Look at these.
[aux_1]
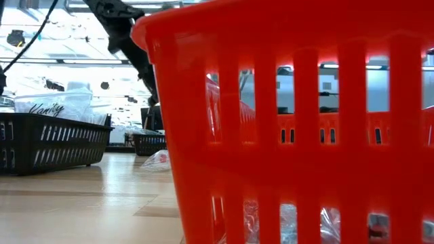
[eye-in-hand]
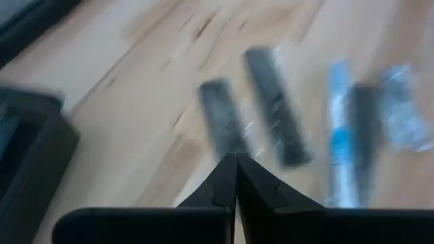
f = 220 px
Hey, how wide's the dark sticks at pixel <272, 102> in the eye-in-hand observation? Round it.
Roughly 3 cm
